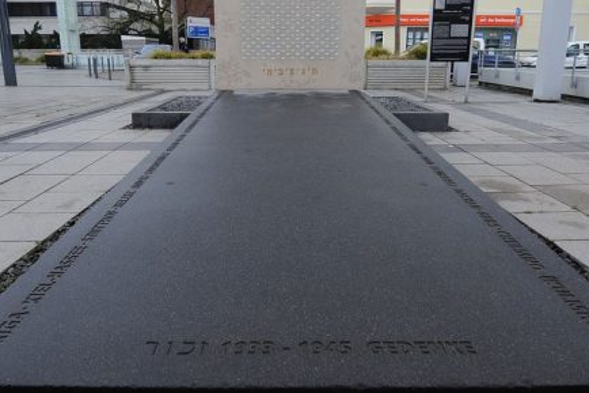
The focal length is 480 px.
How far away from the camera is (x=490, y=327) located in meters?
1.93

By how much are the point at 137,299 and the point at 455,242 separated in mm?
1675

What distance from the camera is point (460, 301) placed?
2103 millimetres

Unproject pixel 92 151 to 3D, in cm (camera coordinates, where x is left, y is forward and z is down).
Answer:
(238, 567, -54)

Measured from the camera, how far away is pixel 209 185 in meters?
3.66

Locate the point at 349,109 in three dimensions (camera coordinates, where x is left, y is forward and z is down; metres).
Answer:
(-0.85, 7.28, -1.35)

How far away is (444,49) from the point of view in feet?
33.8

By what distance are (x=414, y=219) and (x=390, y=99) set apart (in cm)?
681

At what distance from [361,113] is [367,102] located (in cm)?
111

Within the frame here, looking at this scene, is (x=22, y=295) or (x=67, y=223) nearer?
(x=22, y=295)

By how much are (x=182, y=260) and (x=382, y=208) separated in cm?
137

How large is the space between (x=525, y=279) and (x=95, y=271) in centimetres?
207

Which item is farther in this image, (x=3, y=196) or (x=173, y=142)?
(x=173, y=142)

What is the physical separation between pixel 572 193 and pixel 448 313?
109 inches

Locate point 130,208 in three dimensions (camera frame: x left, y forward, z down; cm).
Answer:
(109, 324, 7)

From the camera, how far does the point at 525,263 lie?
8.16 feet

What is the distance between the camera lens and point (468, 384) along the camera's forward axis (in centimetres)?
162

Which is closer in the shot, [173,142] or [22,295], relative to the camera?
[22,295]

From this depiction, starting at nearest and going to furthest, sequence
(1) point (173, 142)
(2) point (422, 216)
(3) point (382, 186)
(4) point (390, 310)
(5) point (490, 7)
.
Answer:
(4) point (390, 310), (2) point (422, 216), (3) point (382, 186), (1) point (173, 142), (5) point (490, 7)

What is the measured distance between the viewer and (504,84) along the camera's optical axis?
1475 centimetres

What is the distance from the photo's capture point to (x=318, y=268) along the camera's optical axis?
93.5 inches

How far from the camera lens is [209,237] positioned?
275cm

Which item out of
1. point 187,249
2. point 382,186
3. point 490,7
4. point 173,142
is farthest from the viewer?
point 490,7
